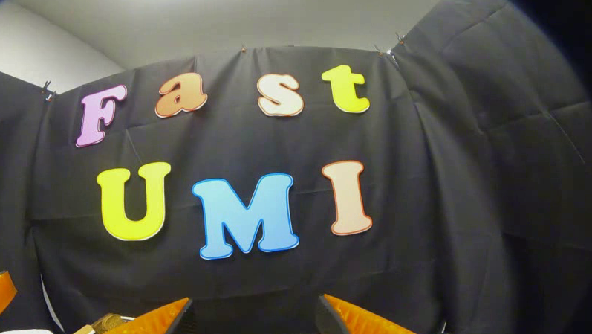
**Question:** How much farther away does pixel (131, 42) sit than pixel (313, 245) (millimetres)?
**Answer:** 962 millimeters.

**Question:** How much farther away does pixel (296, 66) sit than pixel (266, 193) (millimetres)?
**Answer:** 224 millimeters.

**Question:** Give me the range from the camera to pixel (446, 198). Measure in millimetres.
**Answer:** 790 millimeters.

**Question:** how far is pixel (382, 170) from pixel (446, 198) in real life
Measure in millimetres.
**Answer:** 294 millimeters.

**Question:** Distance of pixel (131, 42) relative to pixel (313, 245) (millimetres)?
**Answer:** 2706 millimeters.

